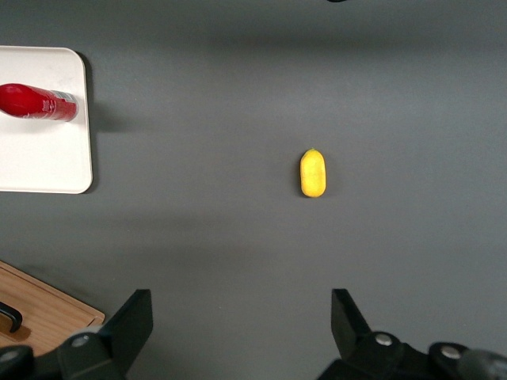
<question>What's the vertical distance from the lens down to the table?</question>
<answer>583 mm</answer>
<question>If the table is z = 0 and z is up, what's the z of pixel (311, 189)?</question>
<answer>47 mm</answer>
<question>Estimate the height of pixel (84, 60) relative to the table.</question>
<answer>0 mm</answer>
